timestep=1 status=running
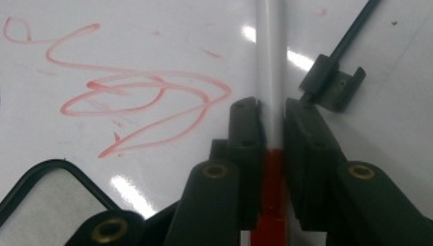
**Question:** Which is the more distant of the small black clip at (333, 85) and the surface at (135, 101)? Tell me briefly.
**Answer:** The surface at (135, 101).

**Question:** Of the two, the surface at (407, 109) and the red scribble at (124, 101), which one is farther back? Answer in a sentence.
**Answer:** The red scribble at (124, 101) is further away.

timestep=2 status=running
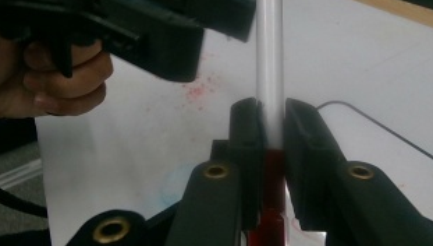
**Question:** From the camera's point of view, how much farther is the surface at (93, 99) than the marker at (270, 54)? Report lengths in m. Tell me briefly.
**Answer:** Something like 0.101 m.

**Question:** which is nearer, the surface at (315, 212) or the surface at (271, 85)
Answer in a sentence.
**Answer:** The surface at (315, 212) is closest.

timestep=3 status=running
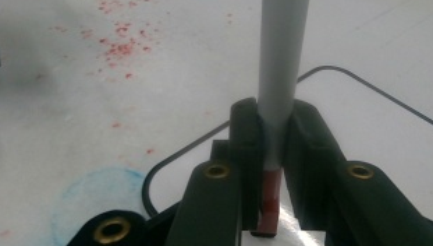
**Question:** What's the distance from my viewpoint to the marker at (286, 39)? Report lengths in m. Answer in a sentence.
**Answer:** I'd say 0.072 m.

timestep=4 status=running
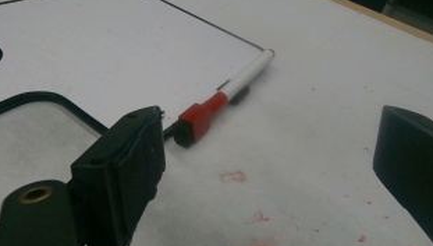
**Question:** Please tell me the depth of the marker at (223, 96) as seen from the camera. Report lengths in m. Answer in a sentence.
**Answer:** Its depth is about 0.203 m.

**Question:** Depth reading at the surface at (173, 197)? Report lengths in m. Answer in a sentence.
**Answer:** It's roughly 0.159 m from the lens.

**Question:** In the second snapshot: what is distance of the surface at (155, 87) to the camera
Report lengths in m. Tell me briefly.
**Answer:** About 0.365 m from the camera.

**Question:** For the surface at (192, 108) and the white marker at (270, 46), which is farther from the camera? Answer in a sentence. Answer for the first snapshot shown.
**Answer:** The surface at (192, 108) is deeper.

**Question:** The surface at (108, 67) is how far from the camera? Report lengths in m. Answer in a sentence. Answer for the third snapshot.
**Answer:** The camera is 0.218 m from the surface at (108, 67).

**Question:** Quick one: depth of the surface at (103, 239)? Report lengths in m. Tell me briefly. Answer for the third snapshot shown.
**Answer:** Close to 0.059 m.

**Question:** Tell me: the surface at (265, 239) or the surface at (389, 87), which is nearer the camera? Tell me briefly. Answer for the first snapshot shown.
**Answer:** The surface at (265, 239), by the look of it.

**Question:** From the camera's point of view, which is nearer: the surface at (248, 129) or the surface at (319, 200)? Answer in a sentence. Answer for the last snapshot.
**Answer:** Pretty sure it's the surface at (319, 200).

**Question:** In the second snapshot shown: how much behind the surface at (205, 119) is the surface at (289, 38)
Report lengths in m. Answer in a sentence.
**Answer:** Depth difference is 0.101 m.

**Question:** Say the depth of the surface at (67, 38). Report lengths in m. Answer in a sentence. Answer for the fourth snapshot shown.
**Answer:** The surface at (67, 38) sits about 0.247 m away.

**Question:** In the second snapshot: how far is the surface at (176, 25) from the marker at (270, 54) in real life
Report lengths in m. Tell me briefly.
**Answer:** Just about 0.033 m.

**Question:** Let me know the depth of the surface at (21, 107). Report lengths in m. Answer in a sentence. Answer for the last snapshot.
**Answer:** I'd estimate 0.192 m.

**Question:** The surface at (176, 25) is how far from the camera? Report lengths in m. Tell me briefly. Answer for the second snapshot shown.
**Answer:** 0.103 m from the camera.

